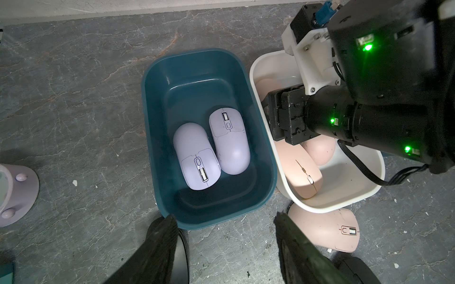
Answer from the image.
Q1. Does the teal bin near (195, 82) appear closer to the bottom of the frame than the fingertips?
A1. no

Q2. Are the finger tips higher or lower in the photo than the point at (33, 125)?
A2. lower

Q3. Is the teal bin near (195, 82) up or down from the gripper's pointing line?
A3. up

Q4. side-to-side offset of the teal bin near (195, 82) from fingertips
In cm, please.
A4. left 6.3 cm

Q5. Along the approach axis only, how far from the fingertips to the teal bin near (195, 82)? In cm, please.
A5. 26.4 cm

